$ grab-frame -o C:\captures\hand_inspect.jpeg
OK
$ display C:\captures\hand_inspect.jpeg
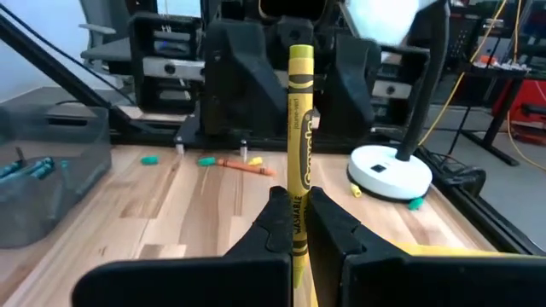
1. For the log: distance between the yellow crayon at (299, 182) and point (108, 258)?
26.4 cm
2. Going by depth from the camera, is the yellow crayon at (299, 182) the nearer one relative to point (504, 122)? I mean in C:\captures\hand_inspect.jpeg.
Yes
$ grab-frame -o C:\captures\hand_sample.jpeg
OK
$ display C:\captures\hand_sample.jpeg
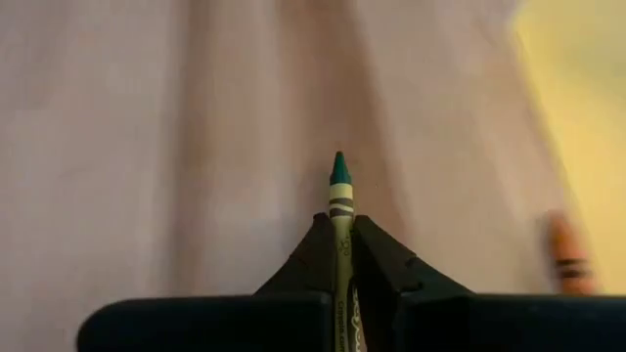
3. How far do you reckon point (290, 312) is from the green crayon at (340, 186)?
7.5 cm
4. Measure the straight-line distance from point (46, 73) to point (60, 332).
10.3 cm
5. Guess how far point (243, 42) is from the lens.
14.7 cm
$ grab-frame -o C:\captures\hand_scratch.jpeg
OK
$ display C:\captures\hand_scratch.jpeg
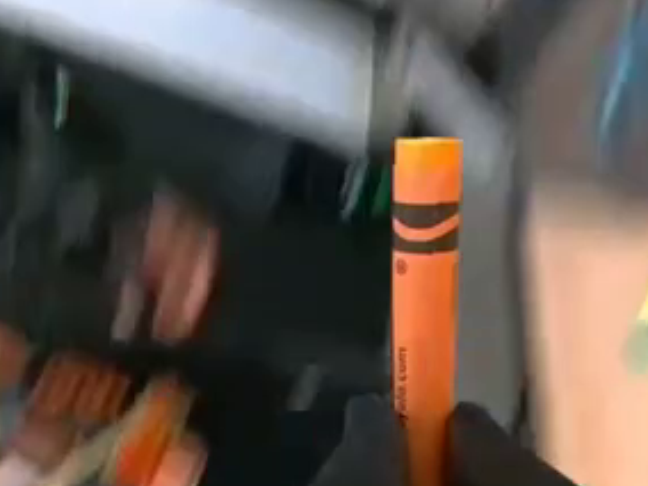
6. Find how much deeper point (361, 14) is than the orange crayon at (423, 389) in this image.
51.0 cm
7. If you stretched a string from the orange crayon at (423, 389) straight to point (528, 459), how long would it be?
1.8 cm
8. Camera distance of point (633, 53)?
49.3 cm
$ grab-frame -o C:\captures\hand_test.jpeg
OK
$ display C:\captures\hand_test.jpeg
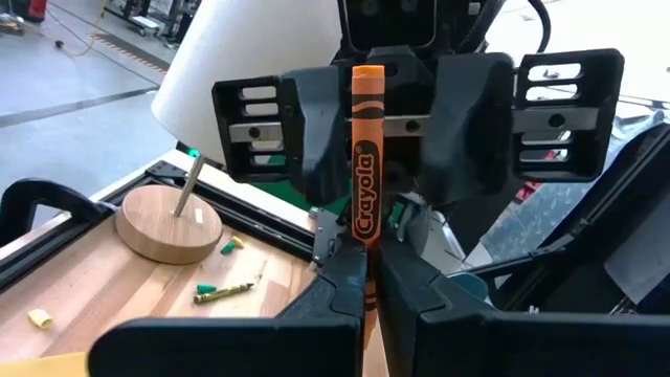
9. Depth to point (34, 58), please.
269.6 cm
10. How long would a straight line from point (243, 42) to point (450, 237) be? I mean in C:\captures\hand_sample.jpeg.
12.4 cm
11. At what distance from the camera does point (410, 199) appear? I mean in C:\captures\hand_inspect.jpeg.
39.3 cm
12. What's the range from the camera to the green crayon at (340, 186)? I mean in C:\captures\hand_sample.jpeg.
10.8 cm
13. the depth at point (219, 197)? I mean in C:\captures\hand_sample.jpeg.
11.7 cm
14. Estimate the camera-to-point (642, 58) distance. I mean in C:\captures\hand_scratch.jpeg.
48.3 cm
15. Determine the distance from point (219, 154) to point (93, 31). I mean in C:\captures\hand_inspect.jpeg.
229.8 cm
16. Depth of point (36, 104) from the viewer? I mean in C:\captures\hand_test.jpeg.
218.5 cm
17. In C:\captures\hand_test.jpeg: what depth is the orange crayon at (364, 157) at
9.5 cm
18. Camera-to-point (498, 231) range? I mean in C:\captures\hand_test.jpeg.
306.2 cm
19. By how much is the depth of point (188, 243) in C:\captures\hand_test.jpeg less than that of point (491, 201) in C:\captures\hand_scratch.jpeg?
15.9 cm
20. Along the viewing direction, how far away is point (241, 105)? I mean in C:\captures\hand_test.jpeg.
18.3 cm
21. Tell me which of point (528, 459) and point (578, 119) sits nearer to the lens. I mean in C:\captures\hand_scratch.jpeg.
Point (528, 459)
